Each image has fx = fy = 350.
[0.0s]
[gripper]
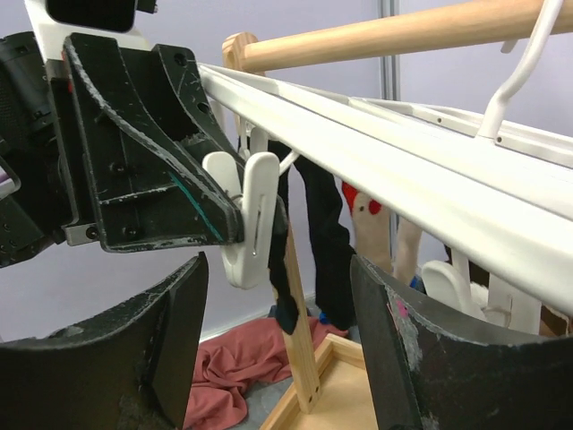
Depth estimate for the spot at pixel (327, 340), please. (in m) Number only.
0.672
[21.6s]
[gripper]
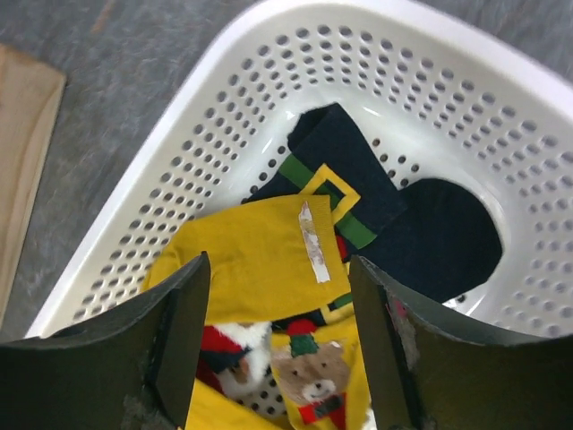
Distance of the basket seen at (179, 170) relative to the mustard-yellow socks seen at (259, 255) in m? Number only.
0.078
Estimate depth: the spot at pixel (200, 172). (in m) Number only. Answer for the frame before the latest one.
0.132
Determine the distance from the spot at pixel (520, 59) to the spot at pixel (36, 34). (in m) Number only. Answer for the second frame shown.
0.384
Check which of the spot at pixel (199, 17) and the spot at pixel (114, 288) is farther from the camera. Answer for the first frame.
spot at pixel (114, 288)
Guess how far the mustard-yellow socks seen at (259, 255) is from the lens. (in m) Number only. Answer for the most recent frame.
0.242
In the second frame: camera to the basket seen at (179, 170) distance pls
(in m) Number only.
0.216
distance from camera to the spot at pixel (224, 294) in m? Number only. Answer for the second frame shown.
0.244
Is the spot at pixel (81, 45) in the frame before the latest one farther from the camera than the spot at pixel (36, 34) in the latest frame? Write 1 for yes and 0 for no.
0
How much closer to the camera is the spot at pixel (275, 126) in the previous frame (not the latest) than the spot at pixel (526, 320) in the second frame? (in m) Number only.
0.045
